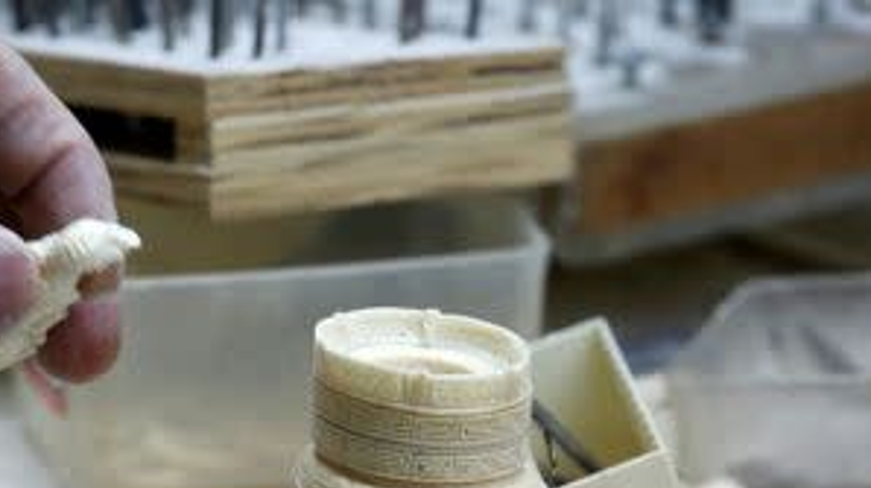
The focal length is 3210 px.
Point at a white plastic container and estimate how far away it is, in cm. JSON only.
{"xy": [258, 340], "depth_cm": 80.9}
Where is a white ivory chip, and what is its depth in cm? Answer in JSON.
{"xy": [54, 290], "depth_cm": 68.3}
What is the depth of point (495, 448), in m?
0.663
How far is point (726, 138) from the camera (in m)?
0.943
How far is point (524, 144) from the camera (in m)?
0.831
